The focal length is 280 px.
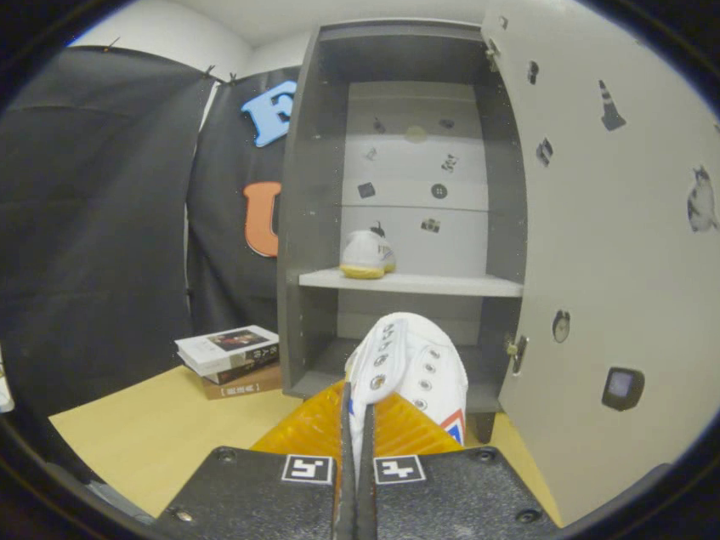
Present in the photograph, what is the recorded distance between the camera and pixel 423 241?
615 mm

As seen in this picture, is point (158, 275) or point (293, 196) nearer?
point (293, 196)

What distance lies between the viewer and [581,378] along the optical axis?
17.2cm

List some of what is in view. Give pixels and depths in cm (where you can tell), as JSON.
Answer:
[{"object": "shelf", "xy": [448, 284], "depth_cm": 38.3}, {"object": "door", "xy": [635, 244]}, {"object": "open shoe cabinet", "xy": [312, 218], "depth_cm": 47.4}]

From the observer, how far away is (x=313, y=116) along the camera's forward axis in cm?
42.9

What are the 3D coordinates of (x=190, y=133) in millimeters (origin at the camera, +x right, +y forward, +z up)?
(-708, 881, 676)

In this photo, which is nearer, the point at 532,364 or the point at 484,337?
the point at 532,364

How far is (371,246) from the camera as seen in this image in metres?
0.39

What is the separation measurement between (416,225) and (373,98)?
428 mm

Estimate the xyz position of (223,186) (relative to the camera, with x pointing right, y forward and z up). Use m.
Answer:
(-0.507, 0.917, 0.364)

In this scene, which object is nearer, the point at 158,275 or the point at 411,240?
the point at 411,240

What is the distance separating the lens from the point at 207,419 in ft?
1.34

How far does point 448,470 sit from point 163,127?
1297 millimetres

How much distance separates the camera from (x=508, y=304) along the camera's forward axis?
1.351ft

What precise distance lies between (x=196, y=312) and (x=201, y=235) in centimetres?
35.0

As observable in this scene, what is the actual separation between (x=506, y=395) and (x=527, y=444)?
0.11 meters

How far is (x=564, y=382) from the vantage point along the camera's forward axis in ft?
0.65

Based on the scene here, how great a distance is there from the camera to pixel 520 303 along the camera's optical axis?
362 mm
